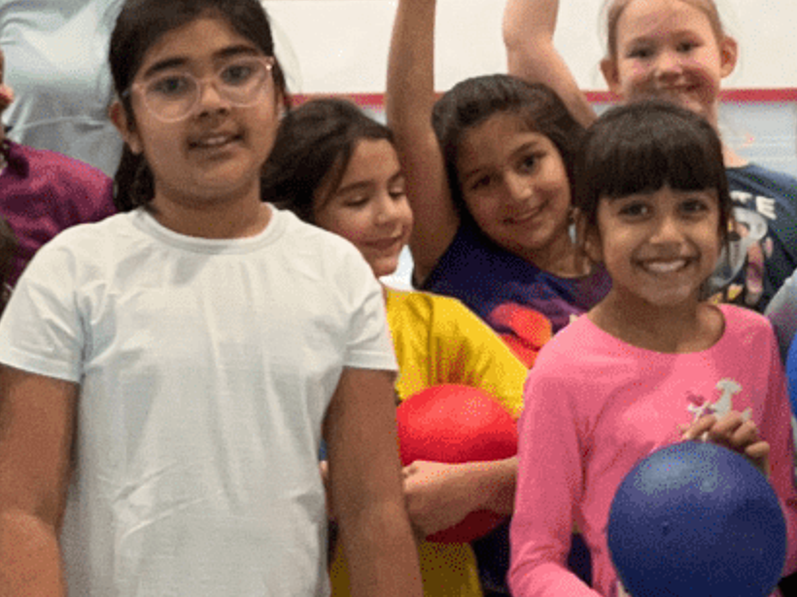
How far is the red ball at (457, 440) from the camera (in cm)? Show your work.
Endpoints: (457, 383), (457, 543)
Real size ≈ 24.0 cm
Apparent size = 543 - 383 = 160 px
Focal length ≈ 1380 px
Distance = focal length × real size / apparent size = 1380 × 24.0 / 160 = 207.0 cm
